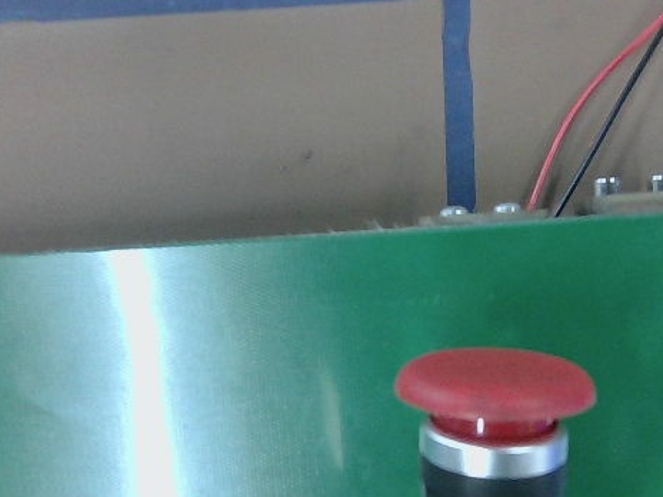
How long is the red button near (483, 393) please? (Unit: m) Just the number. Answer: 0.042
